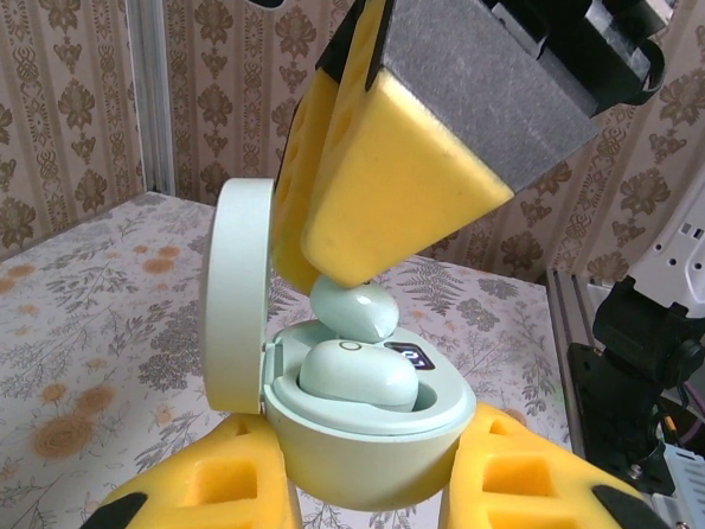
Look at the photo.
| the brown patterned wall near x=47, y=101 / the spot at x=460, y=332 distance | 25.5 in |
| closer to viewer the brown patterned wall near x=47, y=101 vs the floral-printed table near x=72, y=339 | the floral-printed table |
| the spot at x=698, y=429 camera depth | 18.8 in |
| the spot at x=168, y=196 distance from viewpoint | 32.8 in |
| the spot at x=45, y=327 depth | 19.5 in |
